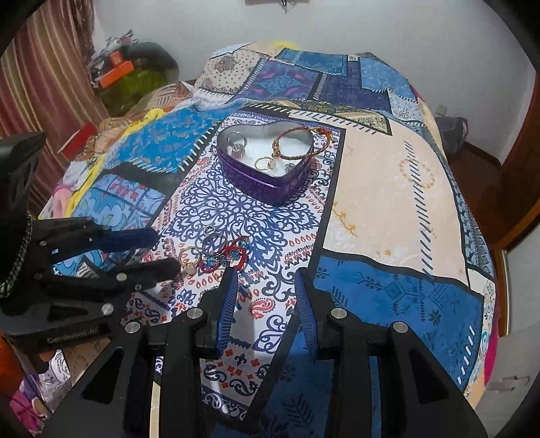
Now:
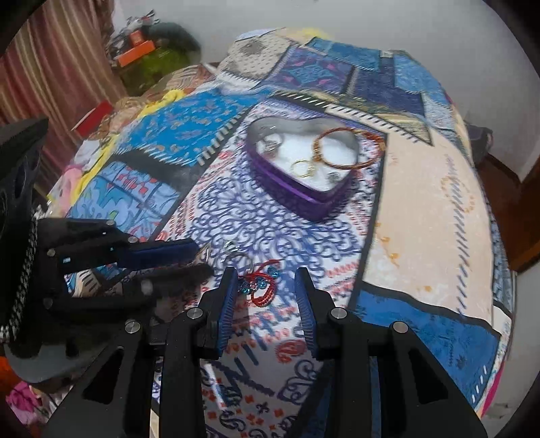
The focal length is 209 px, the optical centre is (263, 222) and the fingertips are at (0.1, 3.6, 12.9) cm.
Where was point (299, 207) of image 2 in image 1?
[264, 195]
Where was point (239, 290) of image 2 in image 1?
[217, 263]
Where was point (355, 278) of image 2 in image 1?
[313, 245]
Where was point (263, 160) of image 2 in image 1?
[231, 159]
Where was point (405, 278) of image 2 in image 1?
[363, 244]
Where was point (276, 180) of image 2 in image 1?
[242, 174]
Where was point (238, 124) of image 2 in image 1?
[212, 135]
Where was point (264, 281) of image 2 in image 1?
[237, 254]
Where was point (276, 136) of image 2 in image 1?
[242, 139]
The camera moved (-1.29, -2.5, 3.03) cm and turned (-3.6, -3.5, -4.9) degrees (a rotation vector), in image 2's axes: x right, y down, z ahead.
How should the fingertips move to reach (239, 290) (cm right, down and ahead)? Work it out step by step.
In image 1: (217, 263)
Lens distortion: small
With the camera's turn undone = (217, 263) rotated by (3.6, 3.5, 4.9) degrees = (228, 246)
Disparity in y = 246 - 290 = -44 px
Pixels from centre = 246 - 222 = 24 px
Depth = (focal length · move down - pixels from centre · move ahead) / disparity = (209 · (-2.5) - 24 · 3.03) / (-44) = (-522.5 - 72.72) / (-44) = -595.22 / (-44) = 13.5 cm
Right of the camera = (x - centre x) · depth / focal length = (239 - 263) · 13.5 / 209 = -1.6 cm
Down from the camera = (y - centre y) · depth / focal length = (290 - 222) · 13.5 / 209 = 4.4 cm
From the fingertips = (right, down, depth) - fingertips = (-1.6, 4.4, 13.5) - (0.1, 3.6, 12.9) = (-1.7, 0.8, 0.6) cm
Would closing now pinch that exact spot? maybe
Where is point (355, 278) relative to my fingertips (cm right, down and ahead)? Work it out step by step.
In image 1: (313, 245)
Lens distortion: too large to triangulate
Estimated depth ≈ 12.6 cm
Right of the camera ≈ 6.1 cm
Down from the camera ≈ 3.7 cm
From the fingertips = (right, down, depth) - fingertips = (6.1, 3.7, 12.6) - (0.1, 3.6, 12.9) = (6.0, 0.1, -0.3) cm
Would closing now pinch that exact spot? no
